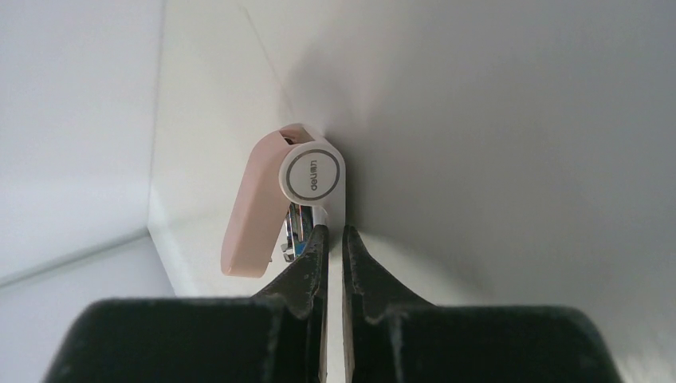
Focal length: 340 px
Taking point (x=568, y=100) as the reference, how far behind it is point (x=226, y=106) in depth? 14.9 cm
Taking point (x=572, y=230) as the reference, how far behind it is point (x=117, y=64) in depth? 19.2 cm
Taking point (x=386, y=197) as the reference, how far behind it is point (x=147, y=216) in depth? 64.3 cm
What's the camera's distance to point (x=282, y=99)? 16.9 cm
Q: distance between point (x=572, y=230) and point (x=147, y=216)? 85.4 cm
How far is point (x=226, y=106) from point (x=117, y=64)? 12.7 cm
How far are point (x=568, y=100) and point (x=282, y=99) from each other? 12.5 cm
